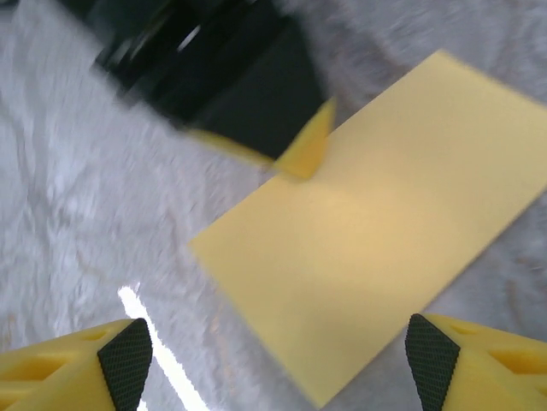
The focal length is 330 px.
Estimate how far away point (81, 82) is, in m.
0.246
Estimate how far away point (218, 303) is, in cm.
17.5
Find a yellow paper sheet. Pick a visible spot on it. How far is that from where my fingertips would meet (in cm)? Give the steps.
Where the fingertips would meet: pixel (278, 332), depth: about 9.3 cm
Yellow paper sheet: pixel (327, 261), depth: about 17.3 cm
Forward = object depth - fingertip depth = 17.3 - 9.3 = 8.0 cm
Right of the fingertips: about 2.6 cm
Down from the fingertips: about -0.7 cm
Distance = sqrt(forward^2 + right^2 + down^2) = sqrt(8.0^2 + 2.6^2 + (-0.7)^2) = 8.4 cm
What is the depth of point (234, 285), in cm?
17.6
